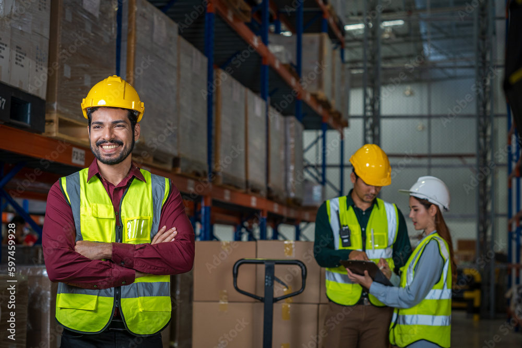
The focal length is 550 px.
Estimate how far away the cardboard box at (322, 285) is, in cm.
432.0
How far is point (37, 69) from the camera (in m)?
3.229
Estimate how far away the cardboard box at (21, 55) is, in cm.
305.9
